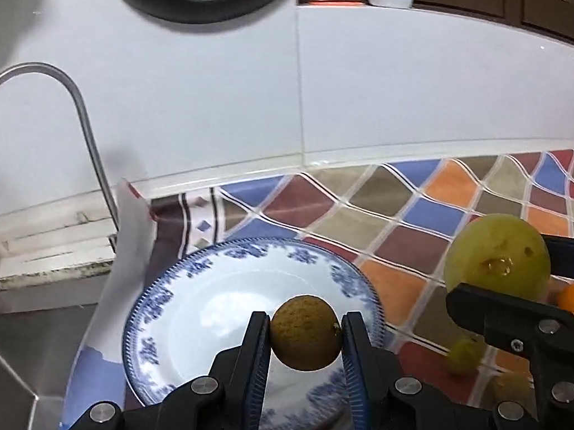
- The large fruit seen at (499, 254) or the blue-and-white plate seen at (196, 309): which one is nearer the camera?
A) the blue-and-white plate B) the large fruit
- B
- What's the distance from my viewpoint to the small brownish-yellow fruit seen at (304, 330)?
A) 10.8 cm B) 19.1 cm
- A
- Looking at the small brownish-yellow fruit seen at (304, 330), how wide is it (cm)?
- 2.4 cm
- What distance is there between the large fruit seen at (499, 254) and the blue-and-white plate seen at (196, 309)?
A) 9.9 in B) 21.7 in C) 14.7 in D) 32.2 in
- A
